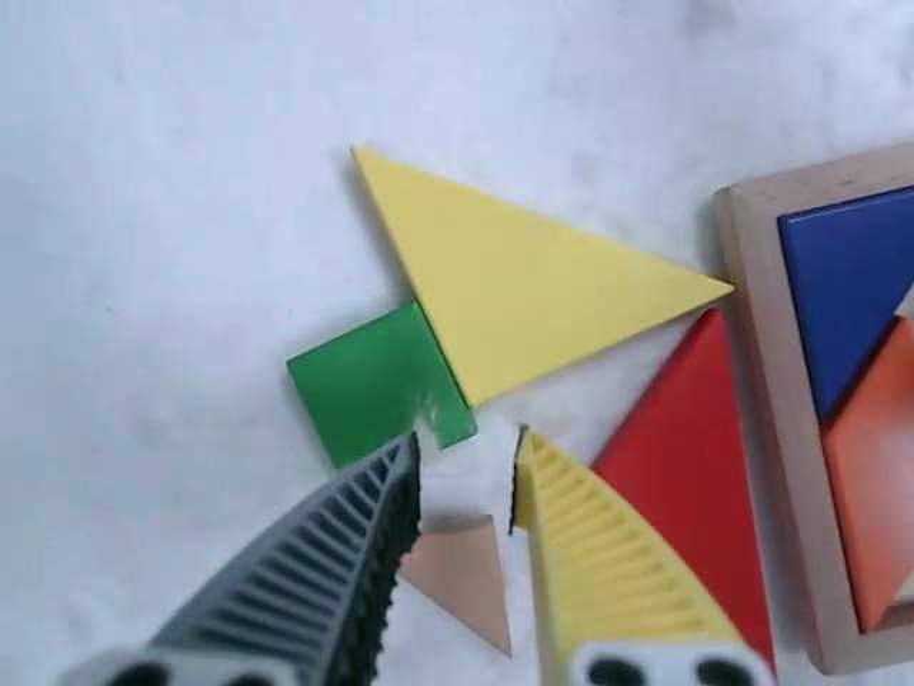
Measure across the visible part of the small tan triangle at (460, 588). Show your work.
Physical size ≈ 2.1 cm
Opposite edges: (422, 593), (505, 584)
Apparent size = √((505 - 422)² + (593 - 584)²) = 83 px
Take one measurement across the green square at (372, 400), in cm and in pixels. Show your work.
Physical size ≈ 3.6 cm
Opposite edges: (316, 428), (447, 365)
Apparent size = √((447 - 316)² + (428 - 365)²) = 145 px
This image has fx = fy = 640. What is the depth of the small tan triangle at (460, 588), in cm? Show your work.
Depth = focal length · physical size / apparent size = 640 · 2.1 / 83 = 16.2 cm
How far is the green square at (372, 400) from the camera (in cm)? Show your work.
Depth = focal length · physical size / apparent size = 640 · 3.6 / 145 = 15.9 cm
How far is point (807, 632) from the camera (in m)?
0.16
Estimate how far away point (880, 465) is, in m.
0.16
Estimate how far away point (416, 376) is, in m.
0.16
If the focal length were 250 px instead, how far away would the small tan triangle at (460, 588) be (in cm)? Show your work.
Depth = focal length · physical size / apparent size = 250 · 2.1 / 83 = 6.3 cm
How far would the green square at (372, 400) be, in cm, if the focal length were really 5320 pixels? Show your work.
Depth = focal length · physical size / apparent size = 5320 · 3.6 / 145 = 132.1 cm
